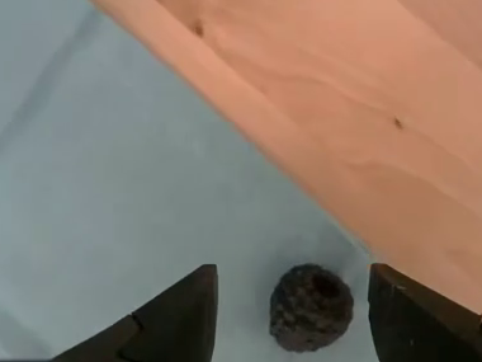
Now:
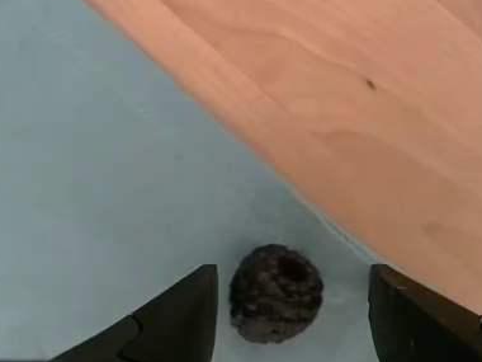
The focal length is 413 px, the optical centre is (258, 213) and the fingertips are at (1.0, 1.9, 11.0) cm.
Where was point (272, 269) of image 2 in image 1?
[307, 286]
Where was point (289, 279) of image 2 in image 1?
[322, 295]
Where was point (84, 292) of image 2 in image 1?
[138, 301]
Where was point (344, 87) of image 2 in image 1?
[374, 125]
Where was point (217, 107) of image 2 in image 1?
[261, 142]
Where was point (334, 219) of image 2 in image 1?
[365, 242]
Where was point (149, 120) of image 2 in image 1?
[200, 152]
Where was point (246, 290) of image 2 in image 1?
[285, 303]
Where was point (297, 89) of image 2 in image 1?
[333, 127]
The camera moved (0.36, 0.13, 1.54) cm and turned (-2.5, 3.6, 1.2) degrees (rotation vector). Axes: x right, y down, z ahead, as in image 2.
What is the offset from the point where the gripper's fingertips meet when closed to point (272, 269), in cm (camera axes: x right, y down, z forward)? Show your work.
Match in image 1: (307, 286)
Lens distortion: small
Corrected for the turn = (307, 286) rotated by (2.5, -3.6, -1.2) degrees = (282, 266)
Shift in x = 282 - 272 = 10 px
Pixels from centre = 282 - 258 = 24 px
Depth = (focal length * move right - pixels from centre * move ahead) / shift = (413 * 0.36 - 24 * 1.54) / 10 = (148.68 - 36.96) / 10 = 111.72 / 10 = 11.2 cm
Right of the camera = (x - centre x) * depth / focal length = (272 - 258) * 11.2 / 413 = 0.4 cm
Down from the camera = (y - centre y) * depth / focal length = (269 - 213) * 11.2 / 413 = 1.5 cm
From the fingertips = (right, down, depth) - fingertips = (0.4, 1.5, 11.2) - (1.0, 1.9, 11.0) = (-0.6, -0.4, 0.2) cm
Is that point where the fingertips would close? yes
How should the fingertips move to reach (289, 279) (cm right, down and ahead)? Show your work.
Match in image 1: (322, 295)
Lens distortion: small
Corrected for the turn = (322, 295) rotated by (2.5, -3.6, -1.2) degrees = (297, 275)
Shift in x = 297 - 289 = 8 px, too small to triangulate
Depth ≈ 10.5 cm
Right of the camera = (x - centre x) * depth / focal length = (289 - 258) * 10.5 / 413 = 0.8 cm
Down from the camera = (y - centre y) * depth / focal length = (279 - 213) * 10.5 / 413 = 1.7 cm
From the fingertips = (right, down, depth) - fingertips = (0.8, 1.7, 10.5) - (1.0, 1.9, 11.0) = (-0.2, -0.2, -0.5) cm
Is that point where the fingertips would close? yes
